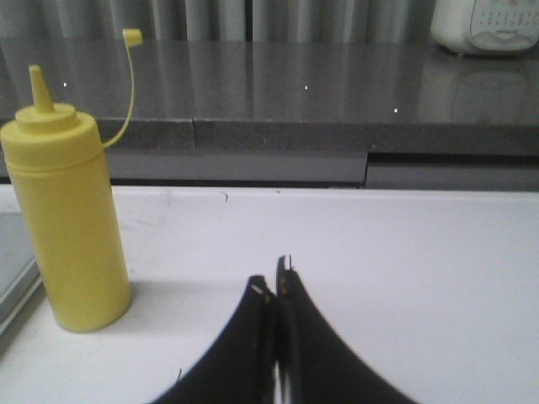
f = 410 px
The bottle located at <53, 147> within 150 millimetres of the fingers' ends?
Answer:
no
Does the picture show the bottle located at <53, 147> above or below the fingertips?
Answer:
above
